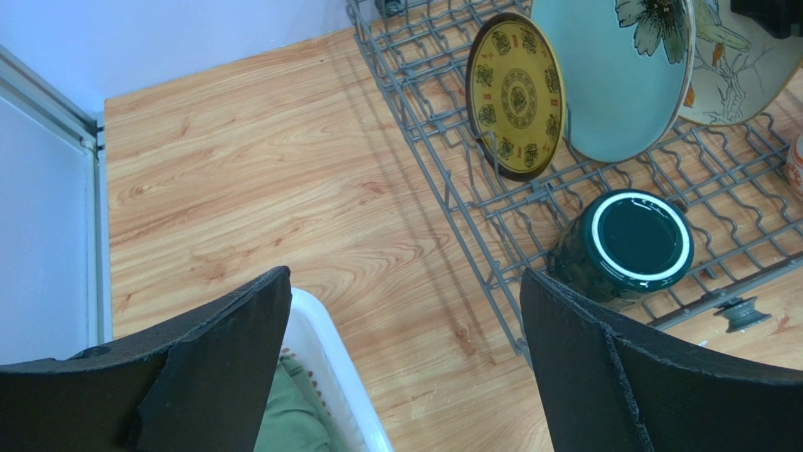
**Are my fingertips within 20 centimeters of the pale green plate near (616, 75)? Yes or no?**
No.

**How far is it, along the gripper's heading, from the fingertips to the yellow patterned plate near (518, 94)? No need to be exact.**
Around 26 centimeters forward.

**How far are the pincers' tips from the dark teal mug near (633, 244)? No need to be exact.**
It's 23 centimeters.

**Relative to my gripper, is the yellow patterned plate near (518, 94) on the left or the right?**
It's right for the yellow patterned plate near (518, 94).

